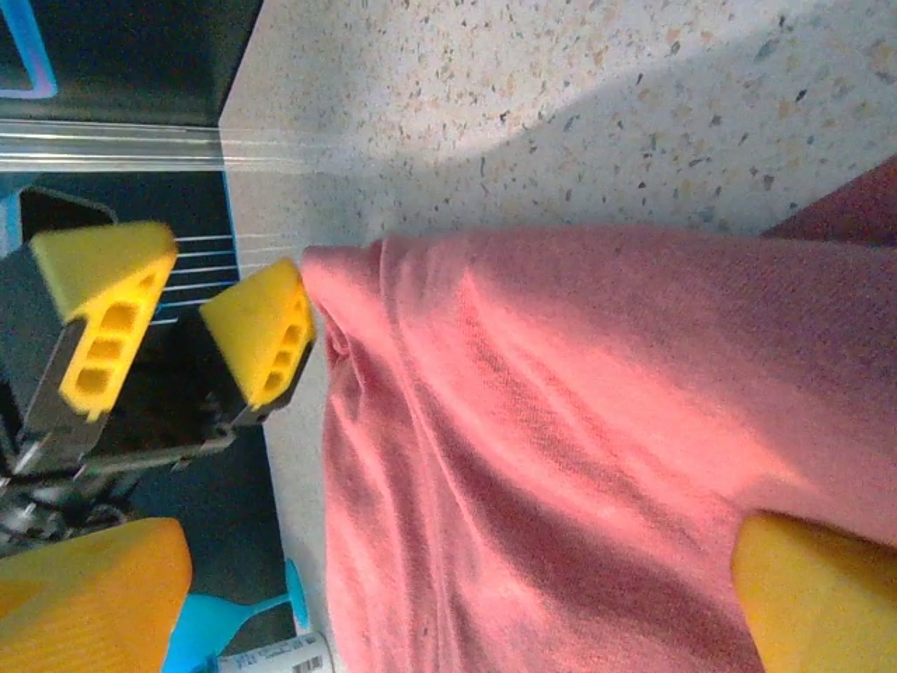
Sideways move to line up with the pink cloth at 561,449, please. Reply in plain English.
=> For the pink cloth at 561,449: 24 mm to the right.
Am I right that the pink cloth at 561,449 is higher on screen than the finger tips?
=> Yes.
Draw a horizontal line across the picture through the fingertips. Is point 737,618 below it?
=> Yes.
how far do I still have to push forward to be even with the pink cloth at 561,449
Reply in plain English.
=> About 34 mm, forward only.
